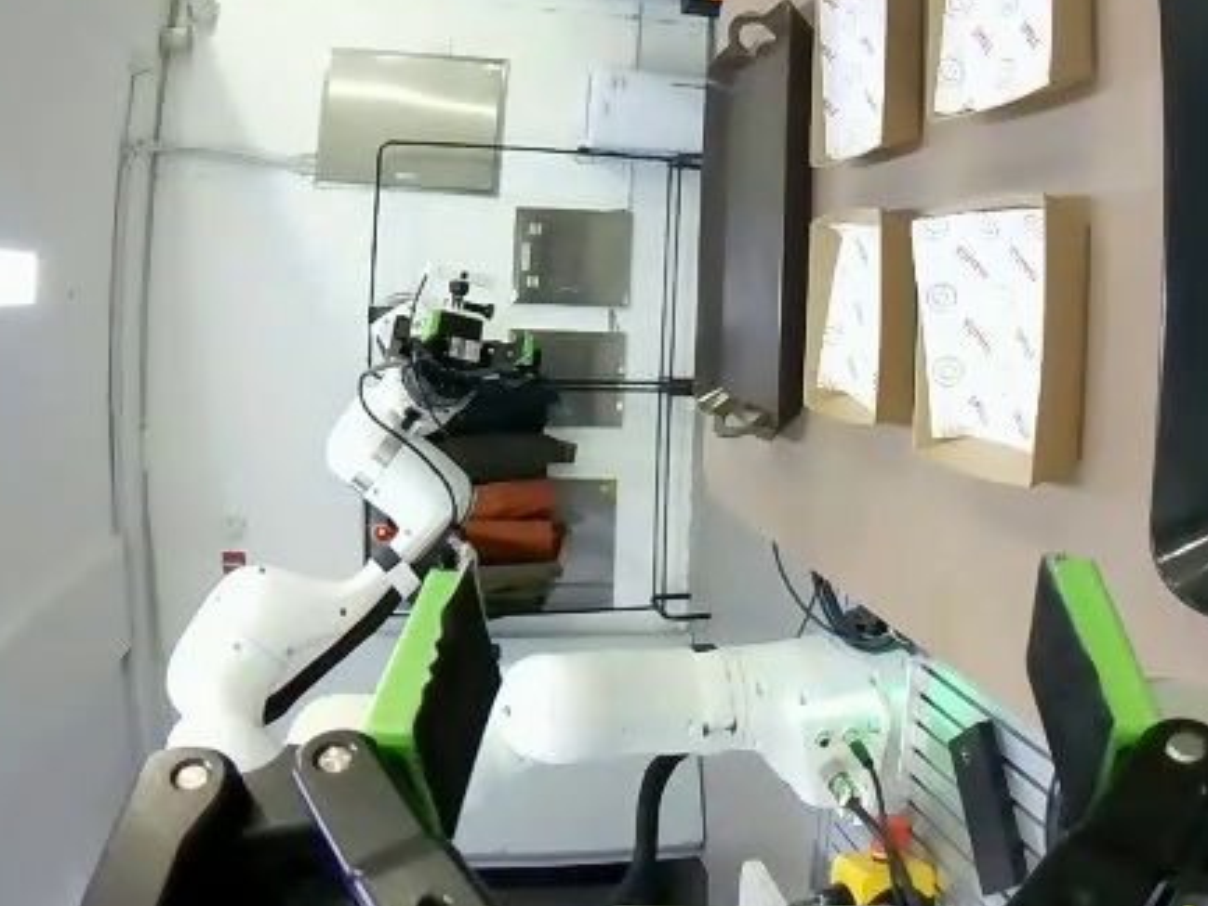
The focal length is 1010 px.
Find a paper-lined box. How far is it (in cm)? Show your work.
Location: (1002, 260)
Edge pixels: (998, 202), (998, 480)
Size in the image = 480 - 202 = 278 px
Physical size: about 14.8 cm
Distance = focal length * physical size / size in the image = 1010 * 14.8 / 278 = 53.8 cm
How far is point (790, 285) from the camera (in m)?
0.865
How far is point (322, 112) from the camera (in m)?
3.944
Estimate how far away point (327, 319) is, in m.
3.932
